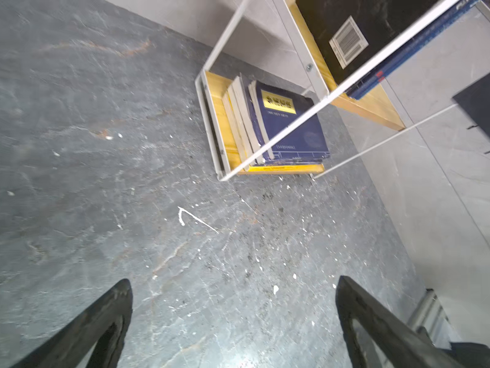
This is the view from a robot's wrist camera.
what sideways move puts the gripper in line with the book at [414, 45] (meters)? Answer in JSON. Positive means left.

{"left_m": -0.163}

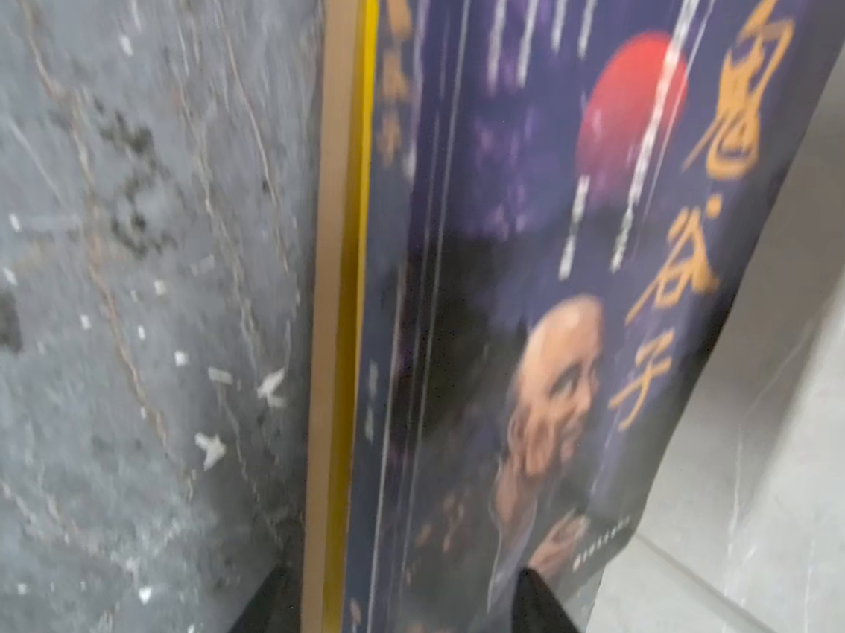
what sideways move puts the gripper in line with the book at [619, 7] (meters)? Answer in JSON. Use signs: + is left.

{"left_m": -0.040}

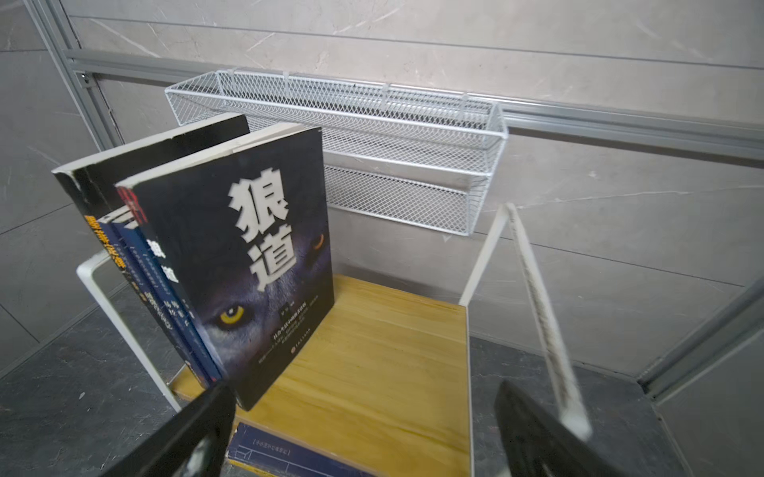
what sideways move puts the gripper in line with the black book at [229, 209] (meters)? Answer in JSON. Positive means left.

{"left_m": 0.095}

